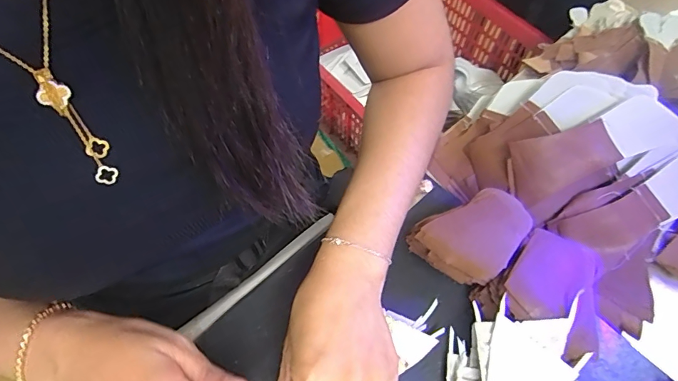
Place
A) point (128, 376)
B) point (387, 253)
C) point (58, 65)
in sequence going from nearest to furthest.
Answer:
point (58, 65) < point (128, 376) < point (387, 253)

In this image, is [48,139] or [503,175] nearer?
[48,139]

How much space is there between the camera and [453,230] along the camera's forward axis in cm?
33.7

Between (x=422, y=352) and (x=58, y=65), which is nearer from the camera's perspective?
(x=58, y=65)

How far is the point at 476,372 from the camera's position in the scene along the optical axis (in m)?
0.322

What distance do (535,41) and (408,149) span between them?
65.7cm

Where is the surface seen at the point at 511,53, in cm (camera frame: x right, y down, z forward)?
(36.5, -28.9, 88.6)

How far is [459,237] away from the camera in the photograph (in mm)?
333

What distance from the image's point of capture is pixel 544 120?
1.347 feet

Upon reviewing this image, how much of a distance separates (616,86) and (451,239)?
22.7cm

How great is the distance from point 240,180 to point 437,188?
9.64 inches

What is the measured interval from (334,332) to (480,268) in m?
0.128

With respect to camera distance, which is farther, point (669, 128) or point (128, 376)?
point (669, 128)

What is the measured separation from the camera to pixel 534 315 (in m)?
0.308

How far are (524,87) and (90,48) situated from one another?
425mm

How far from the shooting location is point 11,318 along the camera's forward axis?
10.60 inches

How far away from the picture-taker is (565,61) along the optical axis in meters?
0.517

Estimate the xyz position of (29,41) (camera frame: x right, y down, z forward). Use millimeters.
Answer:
(-123, -59, 166)

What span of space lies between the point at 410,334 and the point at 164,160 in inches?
8.57

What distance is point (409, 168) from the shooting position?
0.331 metres

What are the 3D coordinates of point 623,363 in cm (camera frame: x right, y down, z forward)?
(23.5, 14.3, 34.5)

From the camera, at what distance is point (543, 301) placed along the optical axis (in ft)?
1.030

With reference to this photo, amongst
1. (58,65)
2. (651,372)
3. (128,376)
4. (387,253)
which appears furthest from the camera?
(651,372)
